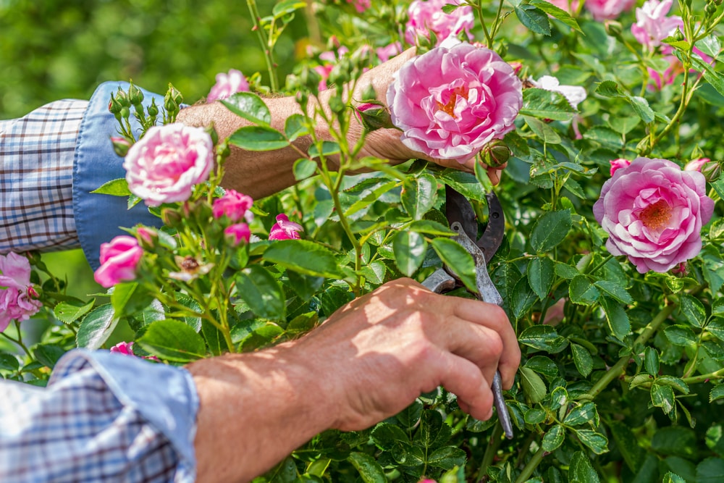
Operator: What's the pruning shears's width?
A) 1.3 in
B) 2.2 in
C) 3.7 in
Robot: B) 2.2 in
Operator: What's the large pink rose at (454, 101)'s width?
A) 10.6 in
B) 6.2 in
C) 2.2 in
D) 3.7 in
Robot: D) 3.7 in
Operator: What's the biggest dimension of the blue cuff at (100, 171)?
A) 6.8 in
B) 12.1 in
C) 21.8 in
D) 3.8 in
Robot: A) 6.8 in
Operator: Give me a length estimate for the green leaf at (303, 258).
A) 0.9 in
B) 0.2 in
C) 2.0 in
D) 0.4 in
Robot: C) 2.0 in
Operator: Next: overall length of the pruning shears.
A) 7.5 in
B) 12.8 in
Robot: A) 7.5 in
Operator: What's the z-distance of the large pink rose at (454, 101) from the camera?
A) 29.5 in
B) 3.1 in
C) 6.6 in
D) 14.0 in
Robot: A) 29.5 in
